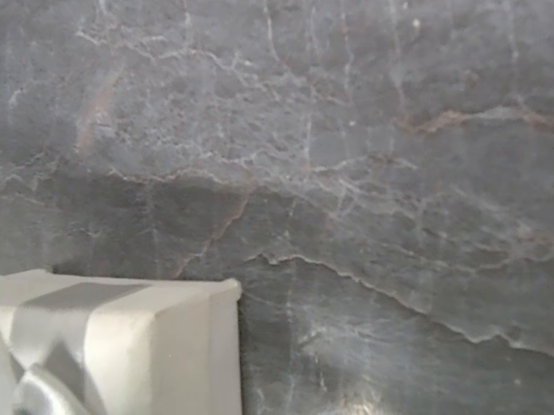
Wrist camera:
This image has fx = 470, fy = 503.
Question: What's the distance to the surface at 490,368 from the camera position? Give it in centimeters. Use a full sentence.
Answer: The distance from the camera to the surface at 490,368 is 9.6 cm.

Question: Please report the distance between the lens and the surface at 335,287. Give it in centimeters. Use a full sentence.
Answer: The surface at 335,287 lies at roughly 11.1 cm from the camera.

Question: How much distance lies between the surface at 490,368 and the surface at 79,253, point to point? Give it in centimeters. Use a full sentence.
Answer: The real-world distance between the surface at 490,368 and the surface at 79,253 is approximately 11.7 cm.

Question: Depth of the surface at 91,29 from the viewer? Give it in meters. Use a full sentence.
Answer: From the lens, the surface at 91,29 is about 0.135 m away.

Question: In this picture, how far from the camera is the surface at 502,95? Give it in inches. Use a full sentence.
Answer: From the lens, the surface at 502,95 is about 3.6 in away.

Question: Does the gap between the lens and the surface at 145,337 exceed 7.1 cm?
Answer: yes

